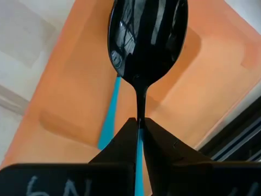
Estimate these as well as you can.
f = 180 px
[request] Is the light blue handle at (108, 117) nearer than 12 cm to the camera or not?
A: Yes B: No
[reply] B
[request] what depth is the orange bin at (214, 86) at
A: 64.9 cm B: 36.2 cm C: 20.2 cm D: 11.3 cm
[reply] C
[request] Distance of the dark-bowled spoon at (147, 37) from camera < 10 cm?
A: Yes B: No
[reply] A
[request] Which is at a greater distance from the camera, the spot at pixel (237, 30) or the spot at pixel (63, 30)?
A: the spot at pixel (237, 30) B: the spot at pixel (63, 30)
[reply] A
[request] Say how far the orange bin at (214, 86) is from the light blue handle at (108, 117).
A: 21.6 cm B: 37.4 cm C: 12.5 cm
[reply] C
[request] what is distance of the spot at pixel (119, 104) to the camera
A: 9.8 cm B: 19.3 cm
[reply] B
